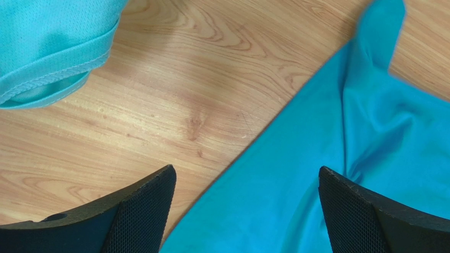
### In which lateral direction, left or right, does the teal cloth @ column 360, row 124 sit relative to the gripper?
Right

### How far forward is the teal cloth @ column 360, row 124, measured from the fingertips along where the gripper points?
Around 124 mm

